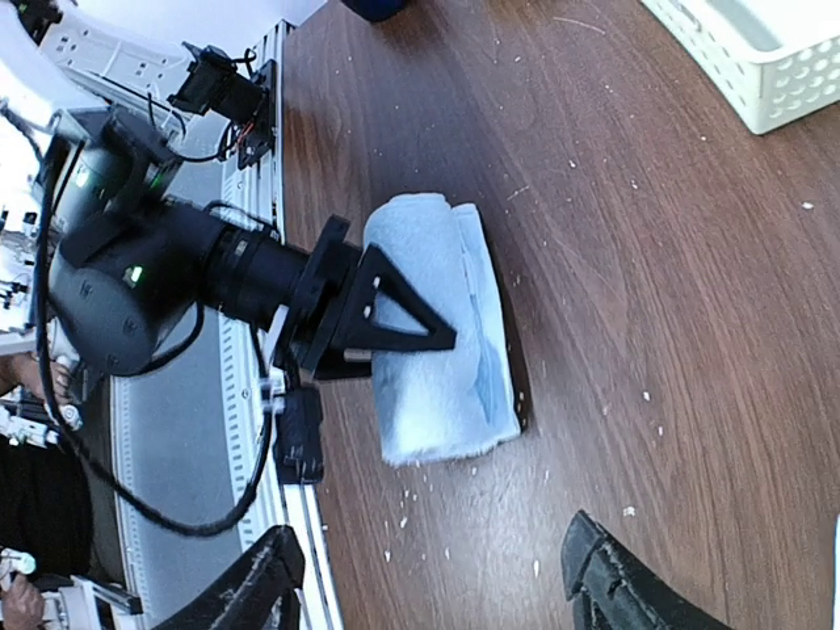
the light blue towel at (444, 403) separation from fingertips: 166 millimeters.
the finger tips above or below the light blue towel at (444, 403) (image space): Below.
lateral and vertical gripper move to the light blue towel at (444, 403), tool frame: Right: 8 millimeters, down: 65 millimeters.
